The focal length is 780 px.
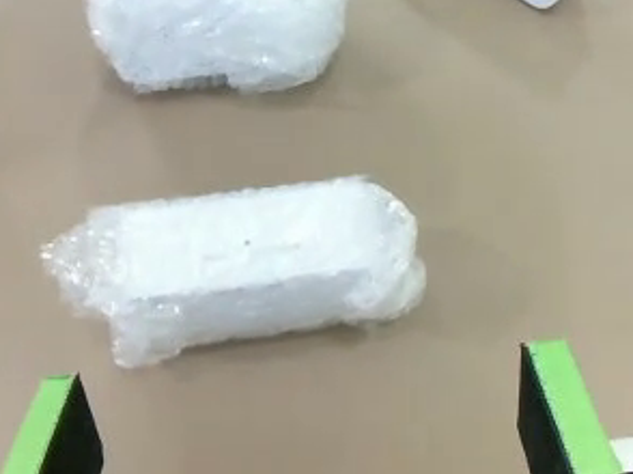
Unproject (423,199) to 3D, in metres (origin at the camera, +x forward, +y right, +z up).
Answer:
(0.469, 0.064, 0.022)

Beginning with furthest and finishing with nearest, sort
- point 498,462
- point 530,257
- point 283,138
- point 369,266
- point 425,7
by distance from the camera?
point 425,7, point 283,138, point 530,257, point 498,462, point 369,266

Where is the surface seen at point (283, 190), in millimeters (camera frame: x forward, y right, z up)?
(386, -16, 23)

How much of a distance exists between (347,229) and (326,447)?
12.4 cm

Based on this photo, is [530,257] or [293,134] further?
[293,134]

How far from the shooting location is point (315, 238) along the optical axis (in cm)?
37.4

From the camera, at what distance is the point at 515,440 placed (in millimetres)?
413

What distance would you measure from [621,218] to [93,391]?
1.087 ft

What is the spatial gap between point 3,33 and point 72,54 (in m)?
0.062

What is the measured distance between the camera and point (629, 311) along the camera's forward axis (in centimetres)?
43.9

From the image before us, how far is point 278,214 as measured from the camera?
38.0 centimetres

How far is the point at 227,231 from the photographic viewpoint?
0.377m

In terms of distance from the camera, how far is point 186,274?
1.206ft

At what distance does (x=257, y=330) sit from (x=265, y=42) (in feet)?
0.546

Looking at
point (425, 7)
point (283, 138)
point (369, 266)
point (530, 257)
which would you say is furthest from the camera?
point (425, 7)

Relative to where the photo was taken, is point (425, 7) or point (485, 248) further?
point (425, 7)

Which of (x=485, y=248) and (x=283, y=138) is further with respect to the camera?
(x=283, y=138)

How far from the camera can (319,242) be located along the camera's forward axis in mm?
374

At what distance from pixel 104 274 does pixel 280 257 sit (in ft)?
0.280

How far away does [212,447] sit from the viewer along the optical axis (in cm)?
41.4

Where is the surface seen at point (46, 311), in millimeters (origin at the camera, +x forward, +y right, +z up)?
(443, -159, -46)

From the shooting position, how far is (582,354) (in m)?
0.430

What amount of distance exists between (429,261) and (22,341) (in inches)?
9.57
